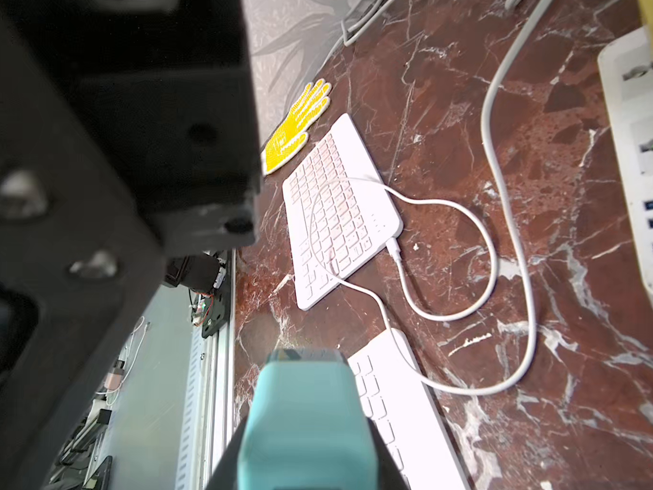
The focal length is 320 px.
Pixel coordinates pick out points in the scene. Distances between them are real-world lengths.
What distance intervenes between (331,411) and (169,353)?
655 millimetres

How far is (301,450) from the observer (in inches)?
2.38

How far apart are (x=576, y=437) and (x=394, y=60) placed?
428mm

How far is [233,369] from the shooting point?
43.5 cm

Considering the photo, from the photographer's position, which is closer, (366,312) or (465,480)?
(465,480)

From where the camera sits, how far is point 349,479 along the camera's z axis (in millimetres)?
61

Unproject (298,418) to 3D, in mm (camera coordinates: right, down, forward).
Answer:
(-6, 34, 67)

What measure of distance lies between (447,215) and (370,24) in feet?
1.376

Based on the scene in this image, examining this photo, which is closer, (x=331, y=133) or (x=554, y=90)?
(x=554, y=90)

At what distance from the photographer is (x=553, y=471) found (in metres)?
0.177

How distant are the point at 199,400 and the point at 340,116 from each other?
44.8 centimetres

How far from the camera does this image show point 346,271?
0.342 metres

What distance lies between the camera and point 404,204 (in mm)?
328

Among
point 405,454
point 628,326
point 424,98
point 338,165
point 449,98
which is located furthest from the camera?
point 338,165

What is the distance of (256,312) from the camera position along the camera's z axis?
451 mm

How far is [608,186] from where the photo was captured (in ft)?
0.695

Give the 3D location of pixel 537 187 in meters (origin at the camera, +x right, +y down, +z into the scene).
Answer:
(0.149, -0.038, 0.243)

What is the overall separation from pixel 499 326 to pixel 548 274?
1.67 inches

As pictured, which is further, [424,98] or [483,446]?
[424,98]

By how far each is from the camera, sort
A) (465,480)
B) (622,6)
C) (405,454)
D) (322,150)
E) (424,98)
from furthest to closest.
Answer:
(322,150) → (424,98) → (622,6) → (405,454) → (465,480)

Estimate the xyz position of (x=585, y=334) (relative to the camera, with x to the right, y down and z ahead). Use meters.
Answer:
(0.142, 0.046, 0.191)

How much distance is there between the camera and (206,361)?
0.489 m

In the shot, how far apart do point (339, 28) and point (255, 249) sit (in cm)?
44.2
